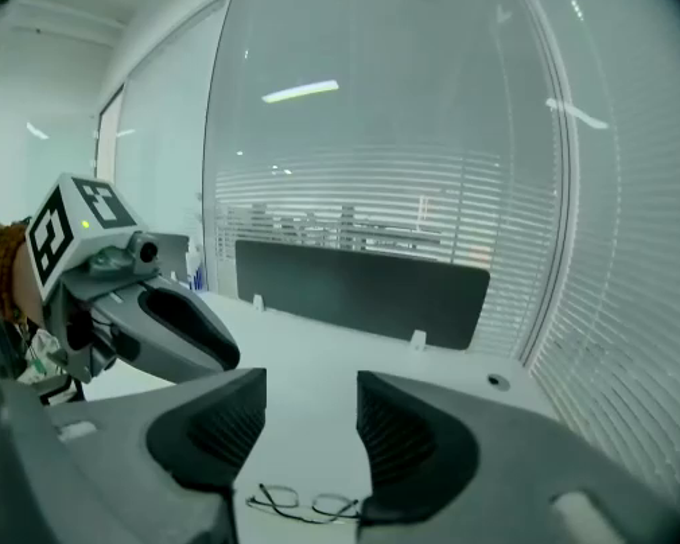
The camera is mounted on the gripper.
**What's the camera depth reading for the surface at (144, 195) in inches? Round it. Reply in plain English.**
The camera is 33 inches from the surface at (144, 195).

**the depth at the surface at (271, 354) in inches? Round it. Reply in plain English.**
I'd estimate 19 inches.

**Distance, the surface at (186, 105) to the surface at (225, 338) in inches? Round it. Reply in plain English.**
About 45 inches, straight-line.

